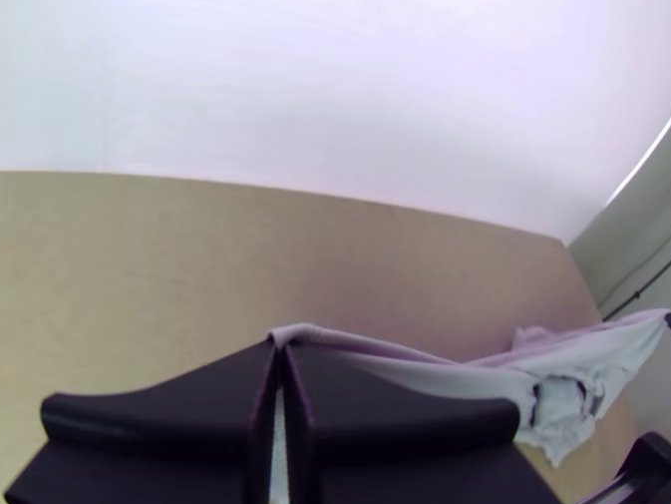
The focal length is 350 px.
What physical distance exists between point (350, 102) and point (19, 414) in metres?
0.451

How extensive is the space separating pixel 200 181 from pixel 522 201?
0.623 meters

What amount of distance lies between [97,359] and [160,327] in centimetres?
6.2

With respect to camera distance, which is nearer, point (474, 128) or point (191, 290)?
point (191, 290)

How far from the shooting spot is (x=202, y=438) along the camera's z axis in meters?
0.036

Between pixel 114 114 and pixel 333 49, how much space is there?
0.242 meters

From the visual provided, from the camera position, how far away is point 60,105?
249mm

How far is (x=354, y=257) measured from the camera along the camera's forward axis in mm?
405

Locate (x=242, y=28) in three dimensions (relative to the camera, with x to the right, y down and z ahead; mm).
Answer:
(-80, -215, 270)

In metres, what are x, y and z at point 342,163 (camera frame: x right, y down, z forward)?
(0.011, -0.116, 0.444)

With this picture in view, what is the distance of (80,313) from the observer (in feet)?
0.751

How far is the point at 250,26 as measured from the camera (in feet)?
0.888

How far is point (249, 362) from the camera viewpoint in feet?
0.252

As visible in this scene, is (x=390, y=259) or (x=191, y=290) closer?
(x=191, y=290)

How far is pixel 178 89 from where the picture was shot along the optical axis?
297mm

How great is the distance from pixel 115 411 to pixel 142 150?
38.0cm

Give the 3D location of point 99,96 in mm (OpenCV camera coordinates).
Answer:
(-234, -164, 264)

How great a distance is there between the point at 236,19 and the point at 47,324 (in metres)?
0.325

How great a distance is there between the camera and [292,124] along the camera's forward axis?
0.377 m

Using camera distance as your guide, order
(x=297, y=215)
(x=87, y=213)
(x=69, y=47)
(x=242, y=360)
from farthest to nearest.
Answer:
1. (x=297, y=215)
2. (x=87, y=213)
3. (x=69, y=47)
4. (x=242, y=360)

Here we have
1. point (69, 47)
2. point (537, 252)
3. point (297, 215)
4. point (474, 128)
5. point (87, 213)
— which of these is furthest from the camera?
point (537, 252)

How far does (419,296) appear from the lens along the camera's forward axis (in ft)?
1.351
